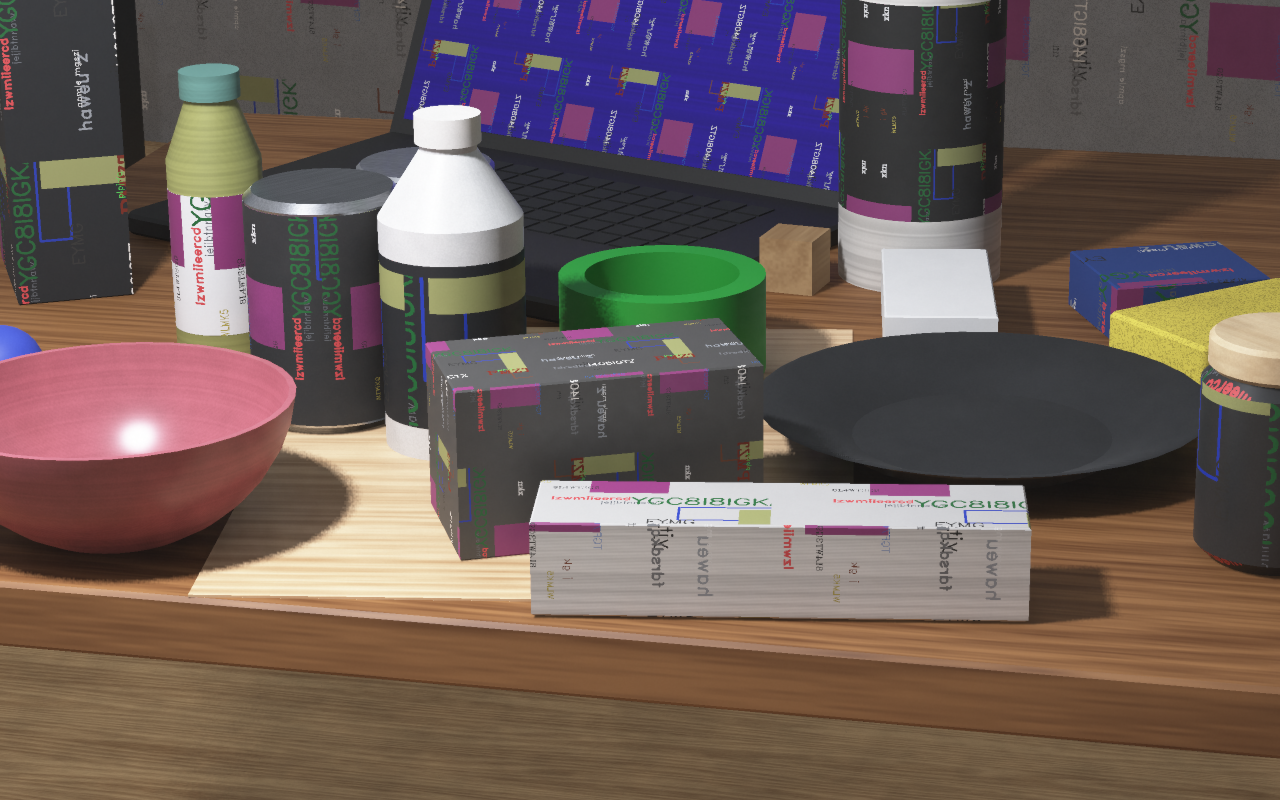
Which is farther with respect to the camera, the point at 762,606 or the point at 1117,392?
the point at 1117,392

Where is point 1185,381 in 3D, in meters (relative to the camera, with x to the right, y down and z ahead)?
(0.252, -0.009, 1.402)

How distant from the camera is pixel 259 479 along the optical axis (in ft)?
4.182

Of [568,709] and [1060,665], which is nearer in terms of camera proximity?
[1060,665]

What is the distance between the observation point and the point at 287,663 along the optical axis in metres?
1.223

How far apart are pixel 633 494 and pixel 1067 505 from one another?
0.211m

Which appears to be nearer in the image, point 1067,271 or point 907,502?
point 907,502

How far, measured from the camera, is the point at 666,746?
2779mm

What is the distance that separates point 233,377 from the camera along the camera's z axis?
4.399 ft

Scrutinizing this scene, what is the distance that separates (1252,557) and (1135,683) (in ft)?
0.376

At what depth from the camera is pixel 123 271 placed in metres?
1.625

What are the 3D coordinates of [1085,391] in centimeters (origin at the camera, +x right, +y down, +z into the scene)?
(20.9, -0.4, 142.7)

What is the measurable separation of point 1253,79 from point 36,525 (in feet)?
10.547

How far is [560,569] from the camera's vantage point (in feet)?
3.912

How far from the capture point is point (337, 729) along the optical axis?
2.823m

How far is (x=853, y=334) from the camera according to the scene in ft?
5.079

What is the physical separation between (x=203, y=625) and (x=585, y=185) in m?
0.617
